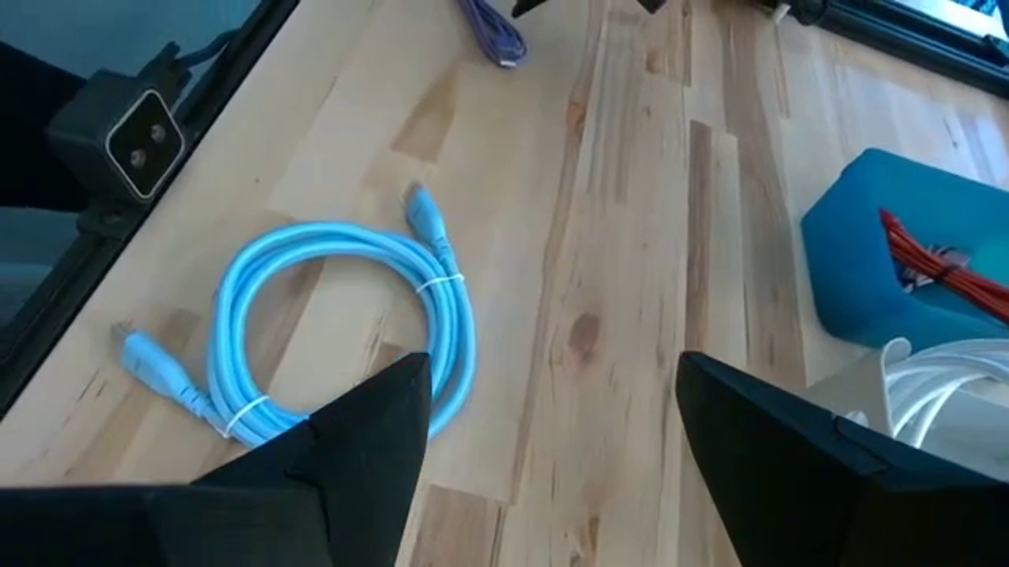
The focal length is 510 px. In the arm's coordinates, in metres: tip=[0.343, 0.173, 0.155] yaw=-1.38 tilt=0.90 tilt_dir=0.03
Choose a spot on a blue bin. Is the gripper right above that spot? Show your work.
Blue bin: pixel (951, 210)
Where the gripper would land: (469, 488)
Error right in the image: about 0.350 m
Error up in the image: about 0.203 m
Image right, in the arm's axes = (cos(yaw), sin(yaw)) = (cos(-1.38), sin(-1.38)) = (0.190, -0.982)
Image up, in the arm's axes = (-sin(yaw), cos(yaw)) = (0.982, 0.190)
Move = error right * image right + error up * image up = 0.350 * (0.190, -0.982) + 0.203 * (0.982, 0.190) = (0.266, -0.305) m
New position = tip + move = (0.343, 0.173) + (0.266, -0.305) = (0.609, -0.132) m
Distance to move = sqrt(0.266^2 + (-0.305)^2) = 0.405 m
Lined up (within 0.02 m)? 0.405 >= 0.02, so no
